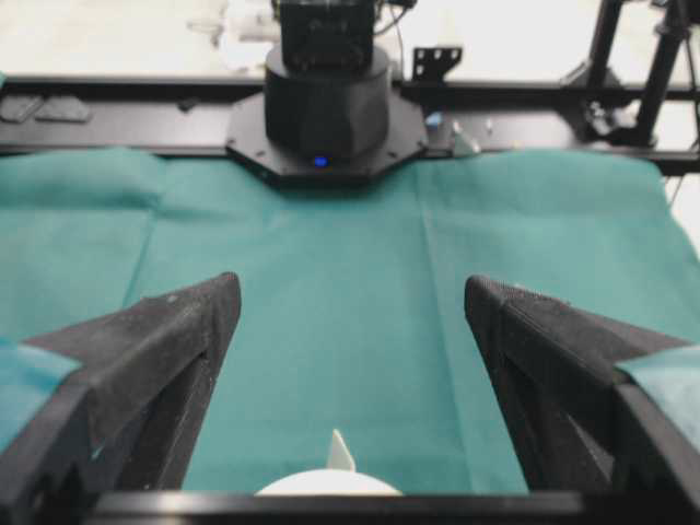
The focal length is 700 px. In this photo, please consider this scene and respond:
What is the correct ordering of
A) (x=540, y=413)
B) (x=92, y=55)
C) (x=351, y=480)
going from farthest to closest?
1. (x=92, y=55)
2. (x=351, y=480)
3. (x=540, y=413)

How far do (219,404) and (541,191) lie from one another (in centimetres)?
36.7

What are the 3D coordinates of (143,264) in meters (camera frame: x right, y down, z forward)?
(-0.155, 0.005, 0.557)

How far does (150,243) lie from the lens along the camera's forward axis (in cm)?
58.0

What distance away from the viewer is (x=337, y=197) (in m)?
0.639

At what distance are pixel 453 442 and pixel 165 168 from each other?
39.9 centimetres

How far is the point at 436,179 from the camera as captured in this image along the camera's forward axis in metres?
0.661

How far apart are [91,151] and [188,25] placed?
271.1 cm

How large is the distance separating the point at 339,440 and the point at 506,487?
10.0cm

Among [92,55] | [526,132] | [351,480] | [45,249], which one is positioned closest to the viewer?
[351,480]

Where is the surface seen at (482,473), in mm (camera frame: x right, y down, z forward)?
(82, 121, 392)

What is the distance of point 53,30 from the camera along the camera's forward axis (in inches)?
121.47

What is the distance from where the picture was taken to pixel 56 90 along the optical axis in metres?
0.824

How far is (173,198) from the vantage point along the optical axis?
628 millimetres

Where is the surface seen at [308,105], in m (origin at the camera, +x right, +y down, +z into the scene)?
(-0.027, -0.140, 0.640)

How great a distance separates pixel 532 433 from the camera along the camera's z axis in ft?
0.428

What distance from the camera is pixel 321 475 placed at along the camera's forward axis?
355 mm

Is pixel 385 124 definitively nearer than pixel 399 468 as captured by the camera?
No

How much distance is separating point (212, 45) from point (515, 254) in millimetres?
2649

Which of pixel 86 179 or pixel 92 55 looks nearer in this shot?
pixel 86 179

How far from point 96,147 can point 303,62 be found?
231 mm

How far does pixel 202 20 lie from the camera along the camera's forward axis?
10.605 feet

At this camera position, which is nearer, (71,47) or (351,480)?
(351,480)
